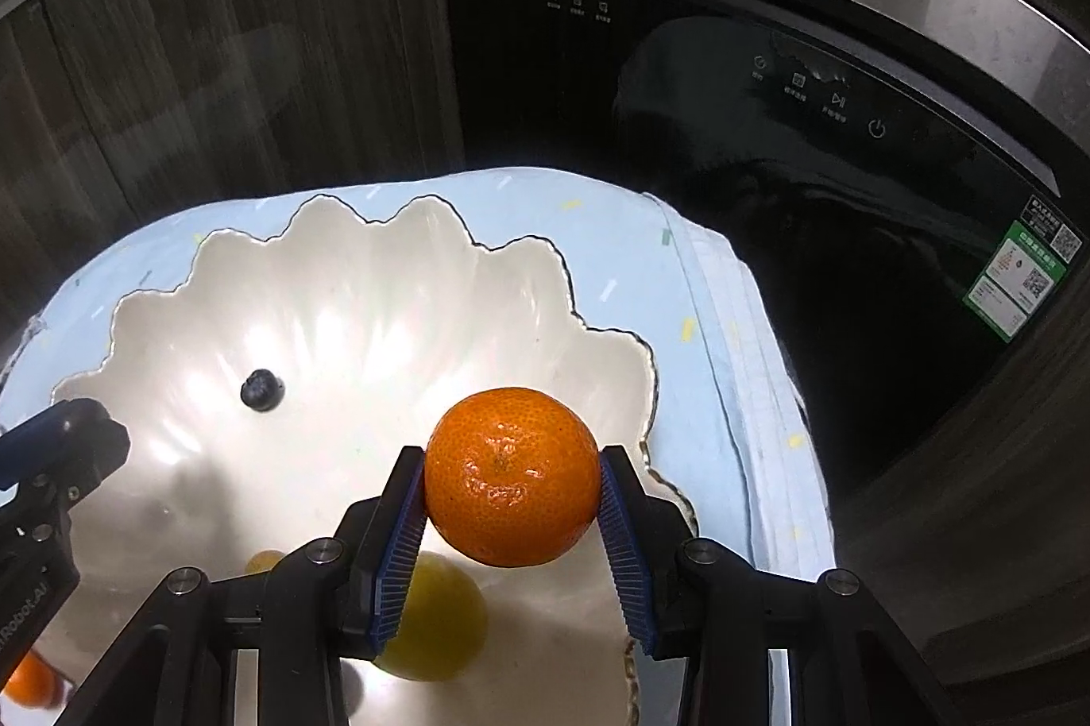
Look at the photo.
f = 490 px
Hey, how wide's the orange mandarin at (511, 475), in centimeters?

Close to 4.0 centimeters.

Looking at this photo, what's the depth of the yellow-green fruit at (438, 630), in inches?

Roughly 5.1 inches.

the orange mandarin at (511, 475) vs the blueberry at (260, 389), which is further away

I think the blueberry.

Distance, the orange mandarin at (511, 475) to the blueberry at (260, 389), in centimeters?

Straight line: 17.5 centimeters.

